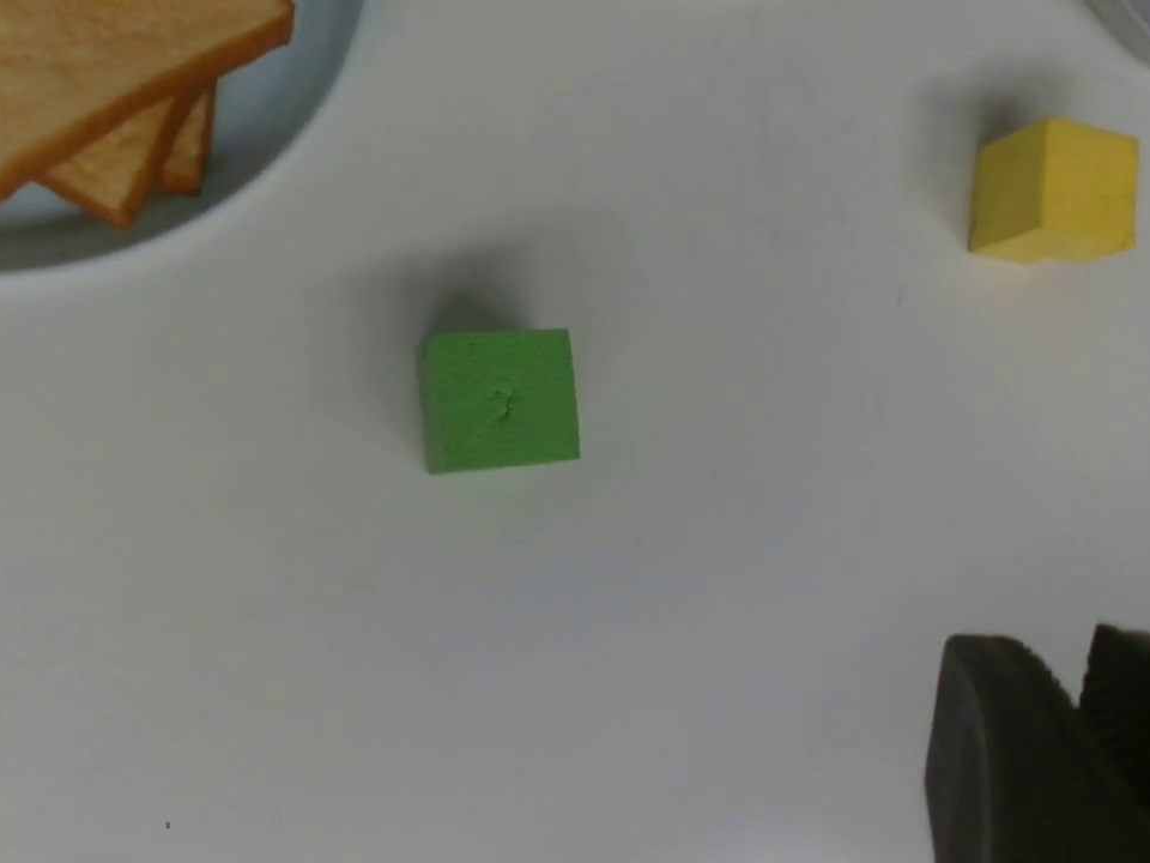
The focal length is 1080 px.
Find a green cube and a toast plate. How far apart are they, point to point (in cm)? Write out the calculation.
Green cube: at (500, 385), depth ~ 26.3 cm
Toast plate: at (31, 235), depth ~ 25.9 cm
Offset in the image plane ~ 11.7 cm
Depth offset = 26.3 - 25.9 = 0.4 cm
Distance = sqrt(offset in the image plane**2 + depth offset**2) = sqrt(11.7**2 + 0.4**2) = 11.7 cm
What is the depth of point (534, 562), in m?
0.300
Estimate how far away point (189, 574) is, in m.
0.272
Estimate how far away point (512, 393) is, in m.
0.264
